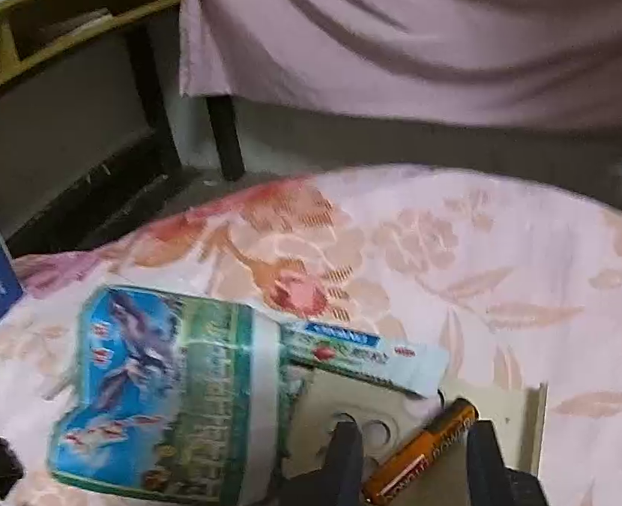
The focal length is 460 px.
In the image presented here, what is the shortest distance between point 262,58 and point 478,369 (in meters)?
0.982

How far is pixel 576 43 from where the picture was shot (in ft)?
2.168

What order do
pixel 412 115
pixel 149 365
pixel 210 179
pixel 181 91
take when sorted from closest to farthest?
pixel 149 365 < pixel 412 115 < pixel 181 91 < pixel 210 179

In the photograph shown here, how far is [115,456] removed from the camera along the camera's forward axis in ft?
0.340

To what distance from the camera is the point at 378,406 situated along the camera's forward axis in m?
0.133

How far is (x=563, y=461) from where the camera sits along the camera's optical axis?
0.105 m

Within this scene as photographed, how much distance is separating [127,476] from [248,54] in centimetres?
103.1

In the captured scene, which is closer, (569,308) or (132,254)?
(569,308)

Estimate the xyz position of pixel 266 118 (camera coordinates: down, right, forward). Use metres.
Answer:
(-0.361, -0.129, 1.208)

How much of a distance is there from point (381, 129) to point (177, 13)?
623mm

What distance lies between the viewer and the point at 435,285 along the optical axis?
161 millimetres

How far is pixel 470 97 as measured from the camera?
2.706 feet

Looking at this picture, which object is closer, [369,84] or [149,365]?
[149,365]

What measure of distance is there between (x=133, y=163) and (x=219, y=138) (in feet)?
1.009

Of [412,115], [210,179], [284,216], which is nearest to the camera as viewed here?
[284,216]

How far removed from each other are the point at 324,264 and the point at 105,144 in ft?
4.377

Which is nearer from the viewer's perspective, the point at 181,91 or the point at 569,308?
the point at 569,308

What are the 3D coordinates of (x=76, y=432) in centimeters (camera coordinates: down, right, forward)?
(4.3, -6.5, 10.5)

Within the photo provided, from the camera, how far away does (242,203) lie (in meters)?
0.228

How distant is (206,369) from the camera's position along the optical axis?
124 millimetres

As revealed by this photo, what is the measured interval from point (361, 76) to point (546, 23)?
1.255 ft

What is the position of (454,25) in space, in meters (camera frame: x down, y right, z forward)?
(-0.436, 0.241, 0.759)

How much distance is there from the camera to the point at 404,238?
7.04 inches
